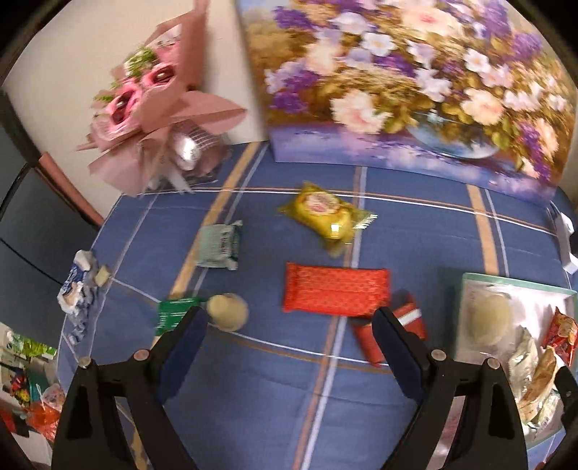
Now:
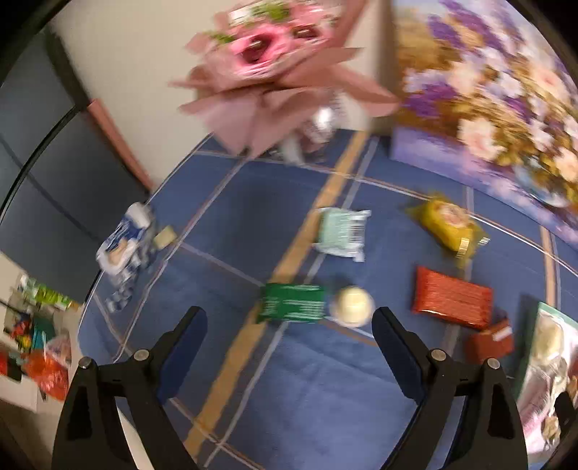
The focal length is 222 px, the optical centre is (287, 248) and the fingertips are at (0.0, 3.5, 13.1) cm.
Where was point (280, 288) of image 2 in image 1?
[169, 304]
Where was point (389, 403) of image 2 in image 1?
[276, 402]
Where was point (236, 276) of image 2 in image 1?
[147, 299]
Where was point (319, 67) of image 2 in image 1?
[162, 109]
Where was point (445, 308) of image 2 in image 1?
[320, 301]
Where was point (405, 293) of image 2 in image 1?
[278, 293]
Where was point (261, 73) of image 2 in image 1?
[124, 129]
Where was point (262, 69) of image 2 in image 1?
[124, 126]
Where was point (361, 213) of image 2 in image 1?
[231, 225]
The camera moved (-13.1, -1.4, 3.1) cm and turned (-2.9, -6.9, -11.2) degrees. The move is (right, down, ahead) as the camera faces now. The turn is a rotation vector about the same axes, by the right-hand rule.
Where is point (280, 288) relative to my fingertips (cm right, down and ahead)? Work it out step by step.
In image 1: (169, 304)
Lens distortion: too large to triangulate
Estimated depth ≈ 25.4 cm
Right of the camera ≈ -0.9 cm
Down from the camera ≈ 4.7 cm
From the fingertips = (right, down, depth) - fingertips = (-0.9, 4.7, 25.4) - (0.0, 3.5, 13.1) = (-0.9, 1.2, 12.3) cm
Would closing now pinch that exact spot? no
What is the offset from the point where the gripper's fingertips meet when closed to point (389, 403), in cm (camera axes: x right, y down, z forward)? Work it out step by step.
In image 1: (276, 402)
Lens distortion: too large to triangulate
Estimated depth ≈ 17.9 cm
Right of the camera ≈ 11.1 cm
Down from the camera ≈ 16.9 cm
From the fingertips = (right, down, depth) - fingertips = (11.1, 16.9, 17.9) - (0.0, 3.5, 13.1) = (11.1, 13.4, 4.8) cm
Would closing now pinch that exact spot? no
